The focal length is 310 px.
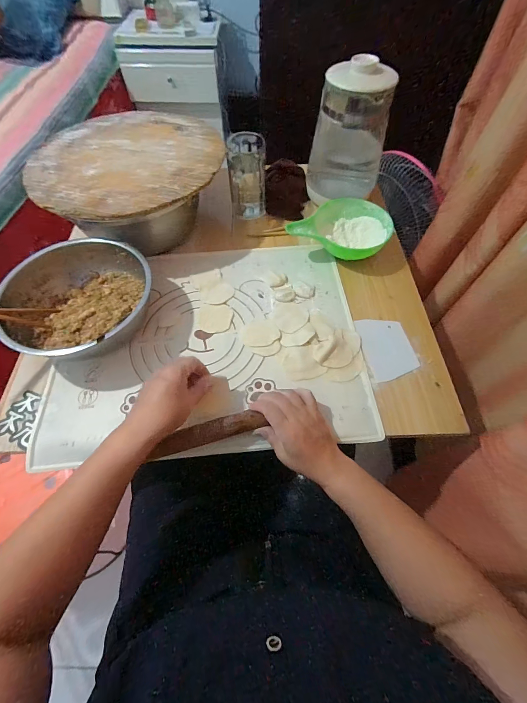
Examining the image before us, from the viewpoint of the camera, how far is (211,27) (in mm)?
1380

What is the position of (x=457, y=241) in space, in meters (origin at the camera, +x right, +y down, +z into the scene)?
(0.412, -0.234, 0.649)

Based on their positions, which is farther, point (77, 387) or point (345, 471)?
point (77, 387)

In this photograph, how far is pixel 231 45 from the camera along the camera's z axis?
1.60 metres

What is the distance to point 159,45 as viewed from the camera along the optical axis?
1363 mm

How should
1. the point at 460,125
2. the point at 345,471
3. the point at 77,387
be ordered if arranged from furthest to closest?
the point at 460,125 > the point at 77,387 > the point at 345,471

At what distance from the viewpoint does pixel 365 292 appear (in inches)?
22.77

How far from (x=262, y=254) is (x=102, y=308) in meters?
0.31

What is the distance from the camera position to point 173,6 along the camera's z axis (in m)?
1.39

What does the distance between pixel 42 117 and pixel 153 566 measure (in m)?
1.37

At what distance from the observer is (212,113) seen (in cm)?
154.7

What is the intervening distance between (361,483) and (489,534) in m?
0.25

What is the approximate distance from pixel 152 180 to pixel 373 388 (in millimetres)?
509

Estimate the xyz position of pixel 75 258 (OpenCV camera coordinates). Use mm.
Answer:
(-334, -164, 543)

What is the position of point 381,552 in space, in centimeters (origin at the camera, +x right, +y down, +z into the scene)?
(13.4, 22.9, 34.8)

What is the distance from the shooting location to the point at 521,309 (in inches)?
22.35

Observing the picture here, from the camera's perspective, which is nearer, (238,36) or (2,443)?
(2,443)

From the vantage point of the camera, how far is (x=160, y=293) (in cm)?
56.4

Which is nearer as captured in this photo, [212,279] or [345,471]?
[345,471]

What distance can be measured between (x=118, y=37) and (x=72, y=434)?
71.14 inches

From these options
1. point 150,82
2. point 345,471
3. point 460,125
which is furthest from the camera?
point 150,82

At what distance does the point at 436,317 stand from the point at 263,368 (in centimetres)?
51.7

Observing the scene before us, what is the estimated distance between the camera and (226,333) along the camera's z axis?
524mm
